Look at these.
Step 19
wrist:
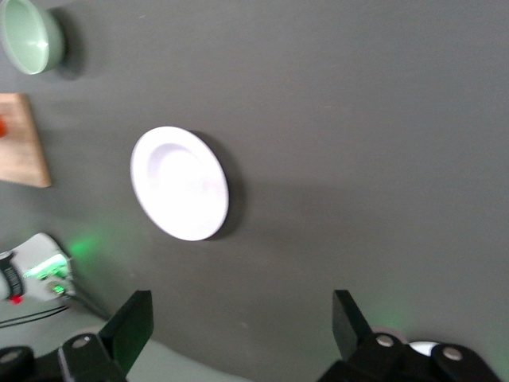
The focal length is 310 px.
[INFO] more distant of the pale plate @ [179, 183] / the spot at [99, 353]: The pale plate @ [179, 183]
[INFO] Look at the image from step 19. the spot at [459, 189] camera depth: 39.1 centimetres
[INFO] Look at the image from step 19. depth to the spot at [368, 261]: 48.0 centimetres
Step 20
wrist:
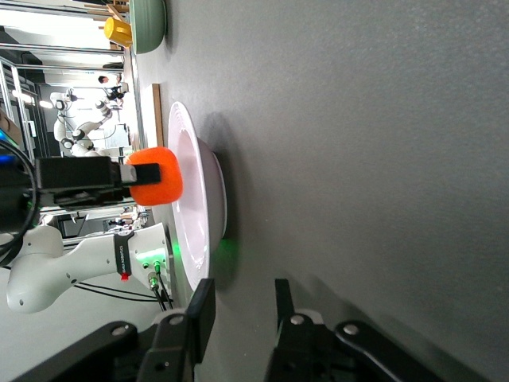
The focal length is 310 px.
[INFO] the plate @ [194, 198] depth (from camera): 40.3 centimetres
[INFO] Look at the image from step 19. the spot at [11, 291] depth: 81.5 centimetres
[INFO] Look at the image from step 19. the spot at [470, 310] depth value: 43.3 centimetres
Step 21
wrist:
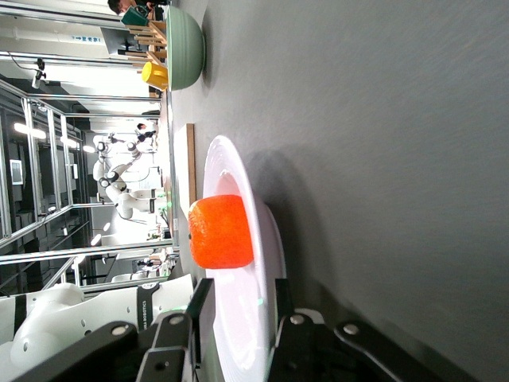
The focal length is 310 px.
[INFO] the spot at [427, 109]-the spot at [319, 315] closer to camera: The spot at [427, 109]
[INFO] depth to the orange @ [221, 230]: 21.6 centimetres
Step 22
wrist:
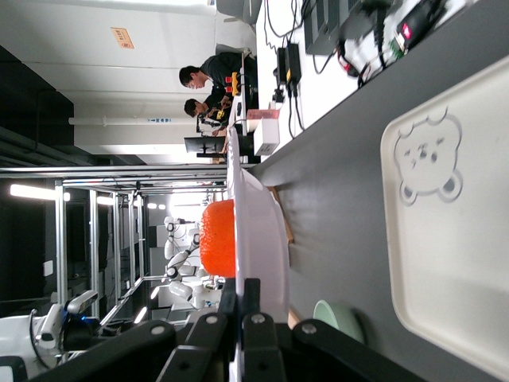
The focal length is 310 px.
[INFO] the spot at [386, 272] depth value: 44.8 centimetres
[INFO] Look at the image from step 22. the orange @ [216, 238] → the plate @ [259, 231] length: 4.8 centimetres
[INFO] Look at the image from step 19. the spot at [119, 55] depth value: 56.6 centimetres
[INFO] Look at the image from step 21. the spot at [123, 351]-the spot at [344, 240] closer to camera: The spot at [123, 351]
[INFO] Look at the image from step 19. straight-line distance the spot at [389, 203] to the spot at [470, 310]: 19.0 centimetres
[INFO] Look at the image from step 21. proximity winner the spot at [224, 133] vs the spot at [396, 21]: The spot at [396, 21]
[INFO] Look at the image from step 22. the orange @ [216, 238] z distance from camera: 21.8 centimetres
